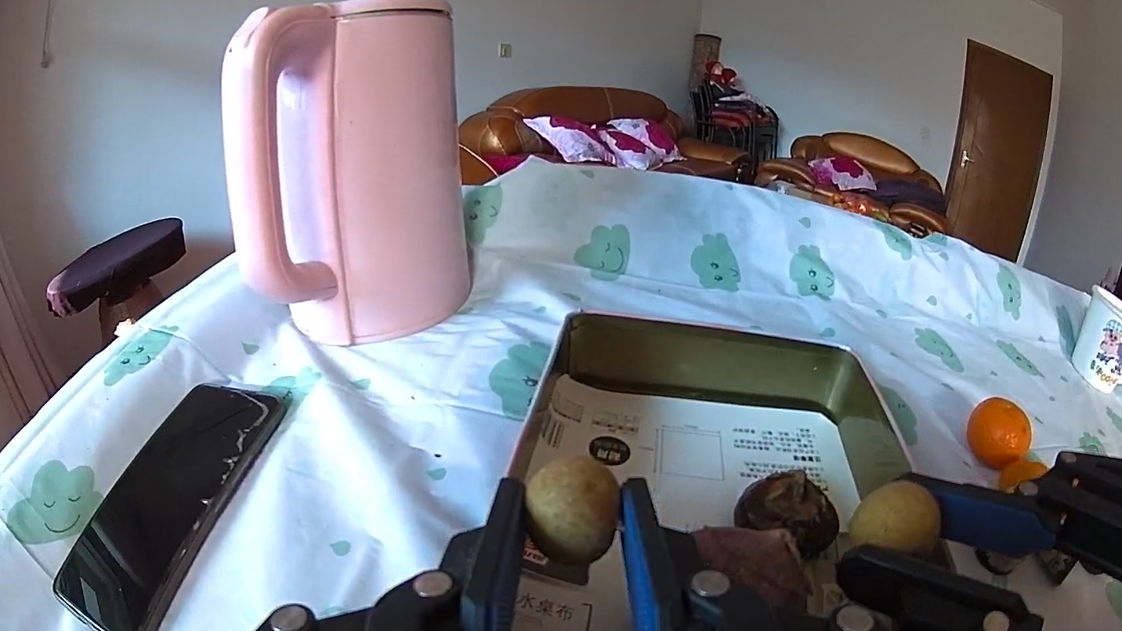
(1) To grasp the small brown-green round fruit @ (x=570, y=495), what opening width is needed? Roughly is fine.
Solution: 21 mm
(2) need distance the dark brown fruit @ (x=788, y=499) to the pink kettle @ (x=335, y=96)
Roughly is fine.
Solution: Best guess: 289 mm.
(3) Along the viewing direction, how far away is the pink kettle? Roughly is fine.
Solution: Approximately 203 mm.
